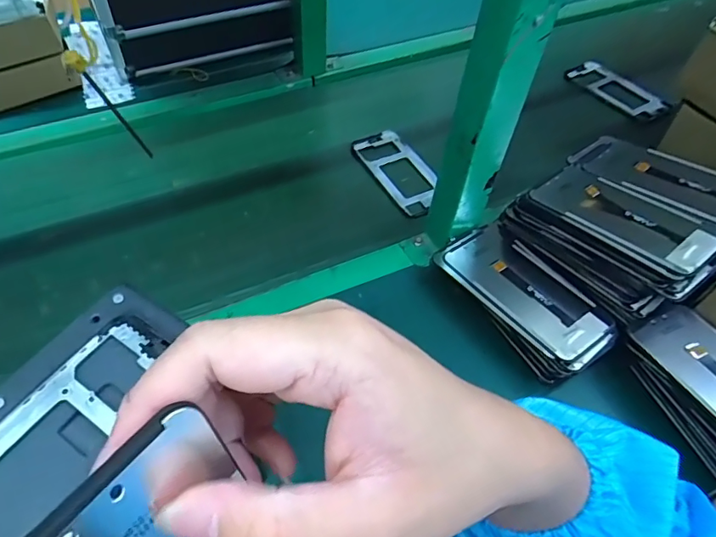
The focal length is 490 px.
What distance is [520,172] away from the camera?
3.451ft

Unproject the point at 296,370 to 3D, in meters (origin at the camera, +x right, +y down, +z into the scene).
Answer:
(-0.018, 0.029, 0.140)

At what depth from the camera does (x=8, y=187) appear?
0.61 metres

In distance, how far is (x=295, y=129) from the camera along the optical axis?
0.72m

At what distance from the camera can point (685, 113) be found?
630 millimetres

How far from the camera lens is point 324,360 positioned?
0.14 m

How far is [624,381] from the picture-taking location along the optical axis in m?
0.49

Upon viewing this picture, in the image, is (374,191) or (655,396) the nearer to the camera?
(655,396)

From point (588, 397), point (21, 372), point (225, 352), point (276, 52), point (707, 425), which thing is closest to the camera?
point (225, 352)

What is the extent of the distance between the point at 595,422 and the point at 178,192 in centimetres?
53.4

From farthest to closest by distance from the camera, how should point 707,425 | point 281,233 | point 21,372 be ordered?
1. point 281,233
2. point 707,425
3. point 21,372

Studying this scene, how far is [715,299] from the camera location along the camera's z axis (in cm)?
47.7

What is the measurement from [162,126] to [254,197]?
214 millimetres

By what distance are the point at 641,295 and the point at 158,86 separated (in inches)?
27.97

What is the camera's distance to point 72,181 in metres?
0.64

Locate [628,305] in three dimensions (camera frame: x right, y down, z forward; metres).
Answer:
(0.259, 0.035, 0.491)

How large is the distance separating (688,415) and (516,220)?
232 mm

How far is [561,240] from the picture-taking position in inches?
19.65

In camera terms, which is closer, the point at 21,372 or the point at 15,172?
the point at 21,372

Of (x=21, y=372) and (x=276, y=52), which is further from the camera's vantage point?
(x=276, y=52)

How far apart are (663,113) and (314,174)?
532 millimetres

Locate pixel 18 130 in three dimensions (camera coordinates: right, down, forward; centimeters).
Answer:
(-48.2, -19.6, 66.3)

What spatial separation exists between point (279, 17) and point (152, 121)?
267 millimetres
